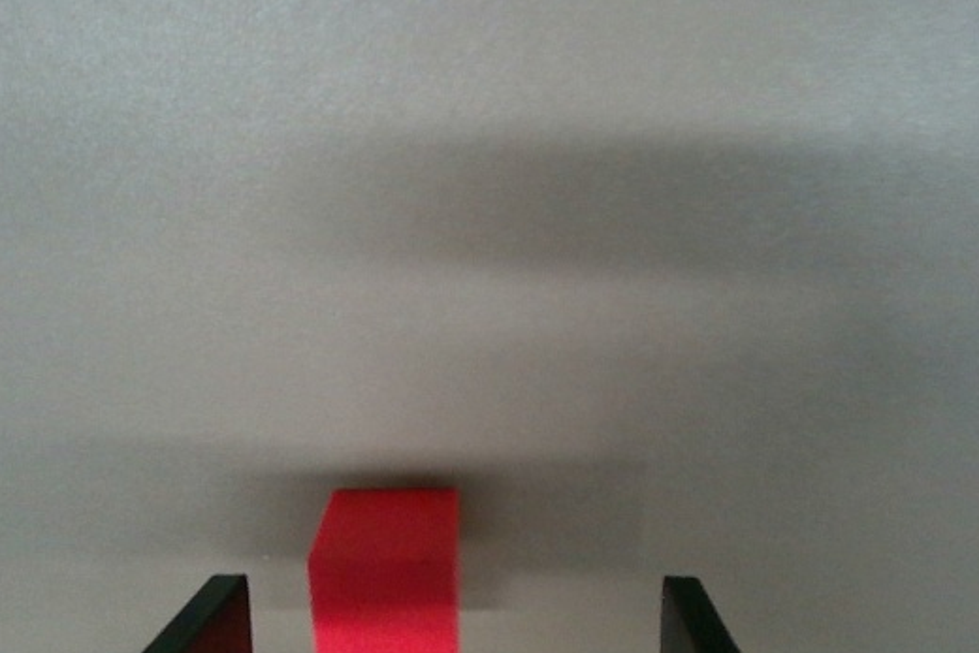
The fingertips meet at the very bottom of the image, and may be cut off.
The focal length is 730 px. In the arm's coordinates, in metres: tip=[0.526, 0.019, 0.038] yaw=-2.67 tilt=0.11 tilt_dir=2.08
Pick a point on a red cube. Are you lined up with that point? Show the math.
Red cube: pixel (386, 548)
Spot straight below the gripper: (456, 624)
Error right in the picture ≈ -0.016 m
Error up in the picture ≈ 0.016 m
Picture right, in the arm's axes = (cos(yaw), sin(yaw)) = (cos(-2.67), sin(-2.67)) = (-0.891, -0.454)
Picture up, in the arm's axes = (-sin(yaw), cos(yaw)) = (0.454, -0.891)
Move = error right × picture right + error up × picture up = -0.016 × (-0.891, -0.454) + 0.016 × (0.454, -0.891) = (0.022, -0.007) m
New position = tip + move = (0.526, 0.019) + (0.022, -0.007) = (0.548, 0.012) m
Length of the move = √(0.022² + (-0.007)²) = 0.023 m
Lined up (within 0.02 m)? 0.023 ≥ 0.02, so no
